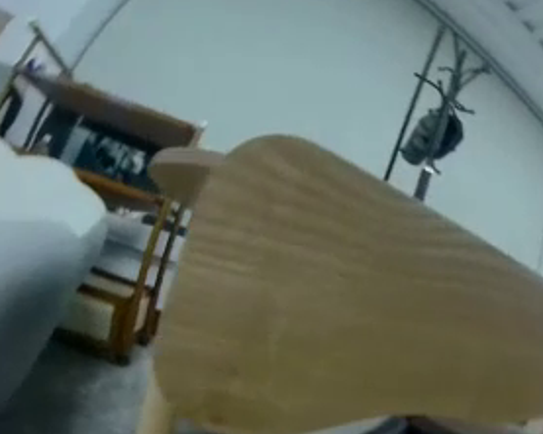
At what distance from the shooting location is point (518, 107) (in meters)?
1.908

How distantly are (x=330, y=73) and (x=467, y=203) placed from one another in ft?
3.915

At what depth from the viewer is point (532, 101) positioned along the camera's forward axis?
191.9 cm

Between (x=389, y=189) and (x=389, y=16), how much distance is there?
2190 millimetres

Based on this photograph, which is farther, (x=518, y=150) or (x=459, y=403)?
(x=518, y=150)

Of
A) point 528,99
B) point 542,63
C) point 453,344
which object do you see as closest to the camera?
point 453,344

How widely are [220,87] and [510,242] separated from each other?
7.129 feet

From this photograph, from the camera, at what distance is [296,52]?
5.200ft

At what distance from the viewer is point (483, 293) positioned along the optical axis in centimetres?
12.5

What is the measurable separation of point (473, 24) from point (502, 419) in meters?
2.625

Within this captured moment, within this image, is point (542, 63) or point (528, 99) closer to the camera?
point (542, 63)

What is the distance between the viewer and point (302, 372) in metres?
0.105

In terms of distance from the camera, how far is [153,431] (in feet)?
0.738

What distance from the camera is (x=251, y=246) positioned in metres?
0.106

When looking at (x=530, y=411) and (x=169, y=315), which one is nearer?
(x=169, y=315)

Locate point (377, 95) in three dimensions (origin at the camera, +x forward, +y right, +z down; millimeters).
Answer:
(1646, 569, -735)

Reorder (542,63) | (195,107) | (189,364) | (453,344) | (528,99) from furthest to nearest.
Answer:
(528,99), (542,63), (195,107), (453,344), (189,364)

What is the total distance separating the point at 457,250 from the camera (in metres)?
0.122

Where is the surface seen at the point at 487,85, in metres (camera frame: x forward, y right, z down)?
(1.846, 1.552, -1.124)

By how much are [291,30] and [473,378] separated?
6.063 ft

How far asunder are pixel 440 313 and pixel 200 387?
0.354 feet

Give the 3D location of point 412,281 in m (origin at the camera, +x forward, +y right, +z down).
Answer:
(0.116, 0.060, 0.028)

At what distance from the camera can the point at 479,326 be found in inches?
4.85
